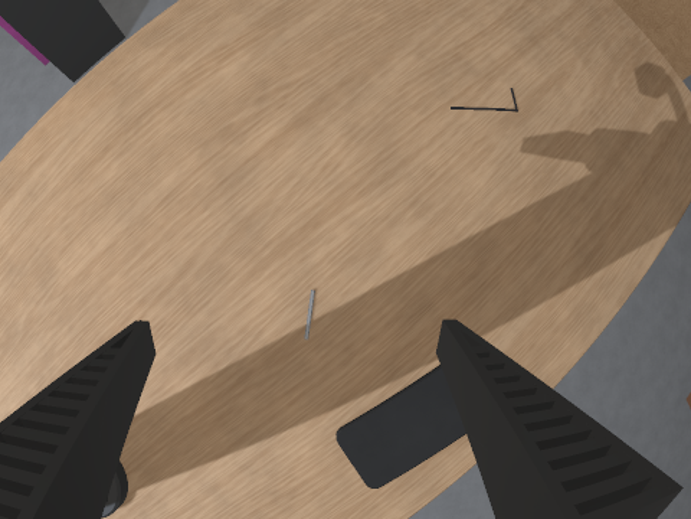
Query: What is the Euclidean distance between the hex key located at (490, 108) and the phone located at (402, 430)? A rough figure will do.
Result: 32 cm
Query: Compute the norm of the vector from the surface at (26, 142) to the surface at (272, 178). A rough figure will do.
Result: 30 cm
Query: How far back from the lens is the hex key located at (490, 108)? A rough figure will do.
Result: 39 cm
Query: Find the depth of the surface at (26, 142). A rough figure will do.
Result: 37 cm
Query: For this image, is the camera closer to the surface at (577, 376) or not, when compared with the surface at (618, 294)? (yes/no)
Result: No
Query: How much distance separates the camera from the phone located at (402, 430)? A rough figure will do.
Result: 35 cm
Query: Camera distance of the surface at (121, 258)? A rough figure will do.
Result: 36 cm
Query: Could you work out the distance between the surface at (577, 376) and the surface at (421, 36)? A rough figure will do.
Result: 111 cm
